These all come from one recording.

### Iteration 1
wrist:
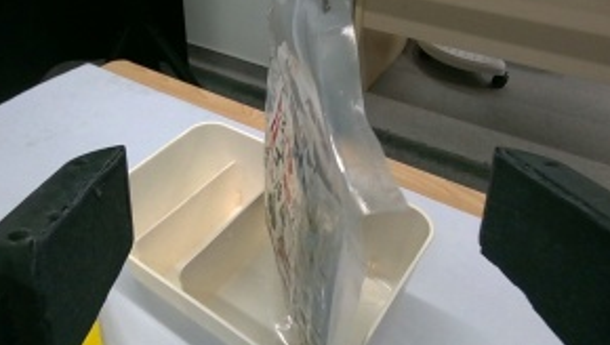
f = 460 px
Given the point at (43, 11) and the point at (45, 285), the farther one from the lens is the point at (43, 11).
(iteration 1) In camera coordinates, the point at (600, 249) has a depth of 0.07 m.

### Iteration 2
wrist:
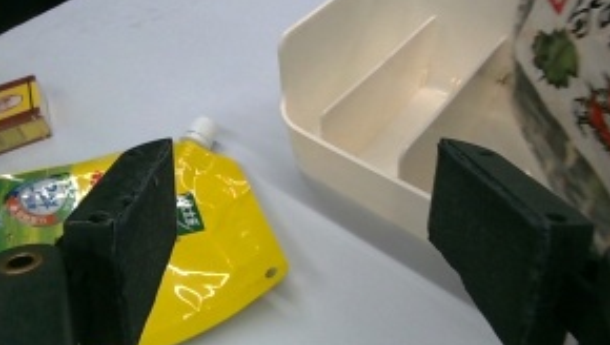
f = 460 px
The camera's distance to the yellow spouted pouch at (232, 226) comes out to 0.26 m.
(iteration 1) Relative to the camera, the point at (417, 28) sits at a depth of 1.43 m.
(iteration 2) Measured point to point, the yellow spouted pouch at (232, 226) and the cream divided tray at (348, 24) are 0.15 m apart.
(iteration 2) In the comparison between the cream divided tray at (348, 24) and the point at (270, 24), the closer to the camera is the cream divided tray at (348, 24).
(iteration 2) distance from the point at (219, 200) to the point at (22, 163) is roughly 0.16 m
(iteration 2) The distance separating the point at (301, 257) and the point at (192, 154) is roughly 0.10 m.
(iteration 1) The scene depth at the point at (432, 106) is 1.73 m.
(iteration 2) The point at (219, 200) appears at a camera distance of 0.28 m.
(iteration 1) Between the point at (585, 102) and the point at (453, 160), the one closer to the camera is the point at (453, 160).
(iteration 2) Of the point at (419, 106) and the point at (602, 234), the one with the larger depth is the point at (419, 106).
